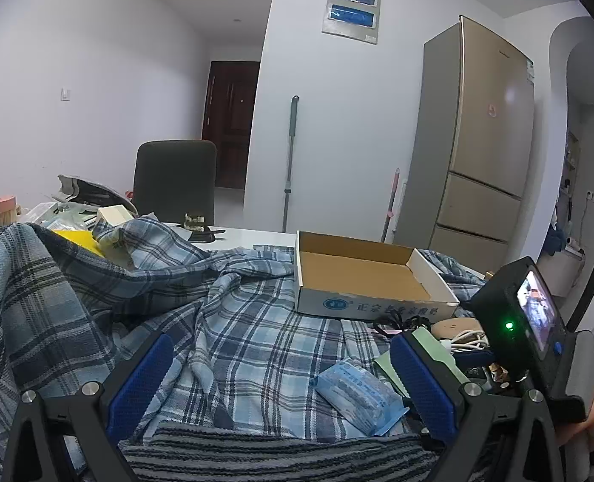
larger camera distance point column 256, row 45 or point column 407, row 253:
point column 256, row 45
point column 117, row 427 depth (from camera) (cm):
4.7
foreground pick, point column 71, row 203 vs point column 124, row 80:
point column 71, row 203
point column 142, row 240 z-depth (cm):
30.9
